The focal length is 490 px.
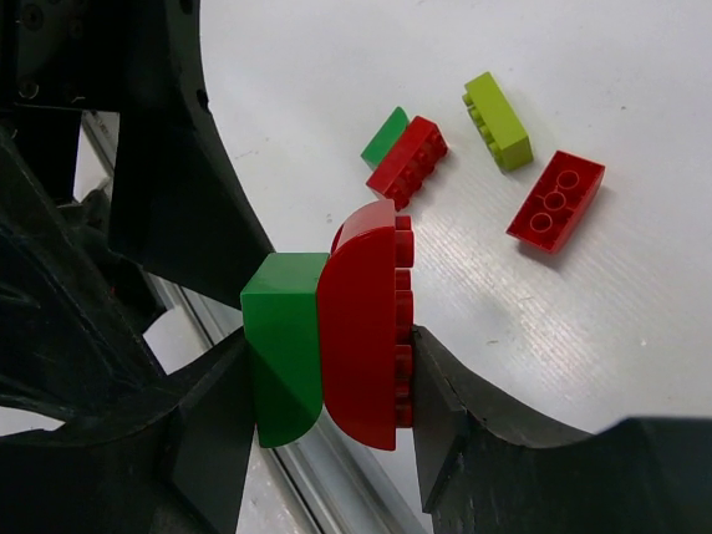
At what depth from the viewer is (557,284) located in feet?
1.004

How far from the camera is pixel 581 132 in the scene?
331 mm

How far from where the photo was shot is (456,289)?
1.093 feet

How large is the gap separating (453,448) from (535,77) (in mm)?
349

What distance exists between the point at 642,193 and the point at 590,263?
0.178ft

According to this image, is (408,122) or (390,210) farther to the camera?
(408,122)

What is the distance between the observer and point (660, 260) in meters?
0.285

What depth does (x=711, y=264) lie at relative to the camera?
0.273 metres

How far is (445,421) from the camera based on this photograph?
0.083 meters

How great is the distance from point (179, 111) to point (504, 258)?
23.4cm

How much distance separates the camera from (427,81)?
40.0 cm

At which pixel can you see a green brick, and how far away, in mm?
(283, 344), 123 mm

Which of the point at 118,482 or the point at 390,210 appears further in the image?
the point at 390,210

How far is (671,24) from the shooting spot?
328mm

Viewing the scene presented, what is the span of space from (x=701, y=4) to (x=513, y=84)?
0.409 feet

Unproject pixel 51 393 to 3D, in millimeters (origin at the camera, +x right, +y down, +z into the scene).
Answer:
(-65, 27, 103)

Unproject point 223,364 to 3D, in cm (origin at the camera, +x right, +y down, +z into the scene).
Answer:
(-2.9, 2.1, 10.8)

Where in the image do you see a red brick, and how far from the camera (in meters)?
(367, 326), 0.121 meters

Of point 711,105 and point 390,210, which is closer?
point 390,210
